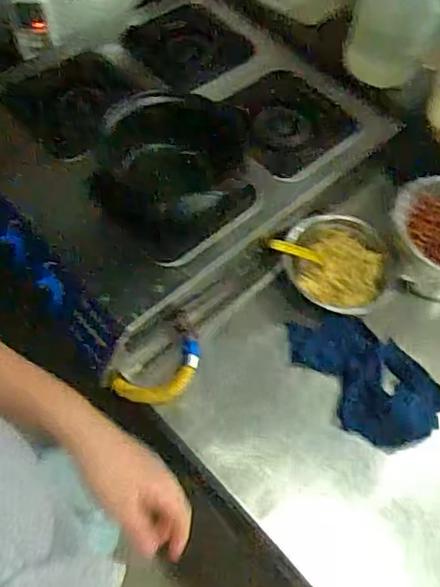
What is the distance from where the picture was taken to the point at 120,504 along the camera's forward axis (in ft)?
1.53

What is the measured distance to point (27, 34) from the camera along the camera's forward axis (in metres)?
0.88

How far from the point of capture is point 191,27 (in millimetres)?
904

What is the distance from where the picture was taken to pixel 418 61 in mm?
826

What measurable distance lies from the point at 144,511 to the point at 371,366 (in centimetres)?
39.6

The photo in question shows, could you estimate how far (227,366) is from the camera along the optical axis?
2.454 feet

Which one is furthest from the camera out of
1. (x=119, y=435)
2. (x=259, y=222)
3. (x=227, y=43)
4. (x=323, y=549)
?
(x=227, y=43)

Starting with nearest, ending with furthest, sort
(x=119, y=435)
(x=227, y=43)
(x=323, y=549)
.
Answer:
(x=119, y=435), (x=323, y=549), (x=227, y=43)

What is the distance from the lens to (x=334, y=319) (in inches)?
30.51

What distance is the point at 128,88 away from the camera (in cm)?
89.8

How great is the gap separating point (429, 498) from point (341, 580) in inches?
5.68

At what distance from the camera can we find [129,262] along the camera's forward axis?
70.1cm

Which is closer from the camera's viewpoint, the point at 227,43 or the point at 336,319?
the point at 336,319

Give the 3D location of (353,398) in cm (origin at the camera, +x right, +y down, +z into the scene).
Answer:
(17.6, 13.8, 74.2)

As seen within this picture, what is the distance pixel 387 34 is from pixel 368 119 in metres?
0.13

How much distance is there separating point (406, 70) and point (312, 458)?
0.59m

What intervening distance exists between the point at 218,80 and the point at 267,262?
0.31 meters

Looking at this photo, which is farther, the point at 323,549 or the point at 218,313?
the point at 218,313

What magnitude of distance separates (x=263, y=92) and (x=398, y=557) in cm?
66.3

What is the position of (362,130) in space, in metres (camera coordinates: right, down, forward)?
(0.216, -0.247, 0.831)

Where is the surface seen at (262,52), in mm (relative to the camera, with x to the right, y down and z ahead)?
(70, -396, 889)

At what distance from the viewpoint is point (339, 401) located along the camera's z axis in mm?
743

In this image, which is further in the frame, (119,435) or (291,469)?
(291,469)
